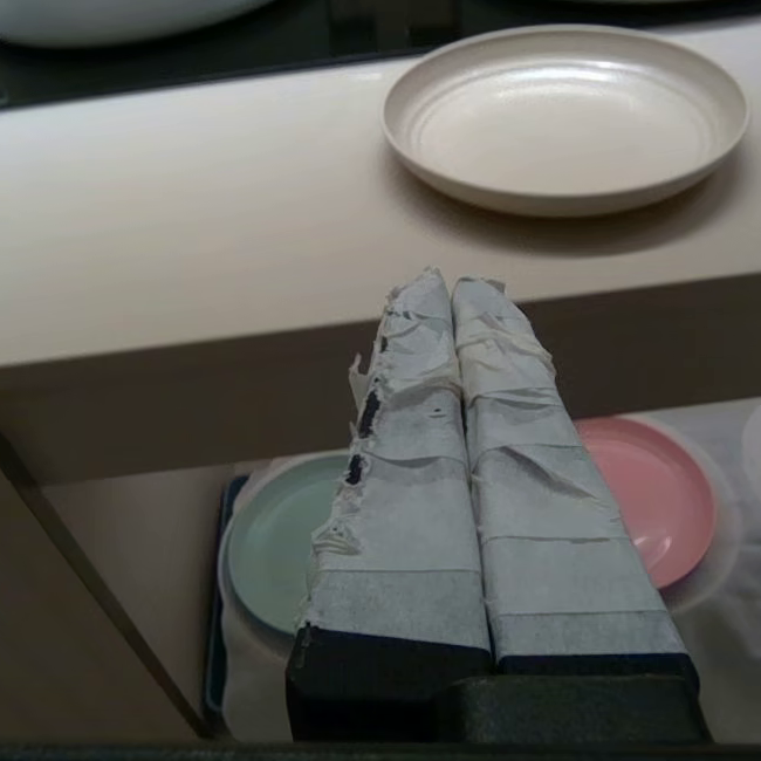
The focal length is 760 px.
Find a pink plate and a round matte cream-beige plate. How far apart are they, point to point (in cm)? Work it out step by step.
Pink plate: pixel (648, 466), depth ≈ 74.7 cm
Round matte cream-beige plate: pixel (559, 121), depth ≈ 45.1 cm
Difference across the image ≈ 29.4 cm
Depth difference = 74.7 - 45.1 = 29.6 cm
Distance = √(difference across the image² + depth difference²) = √(29.4² + 29.6²) = 41.7 cm
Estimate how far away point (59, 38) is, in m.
0.586
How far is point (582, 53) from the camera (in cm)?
48.6
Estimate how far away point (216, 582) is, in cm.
73.7
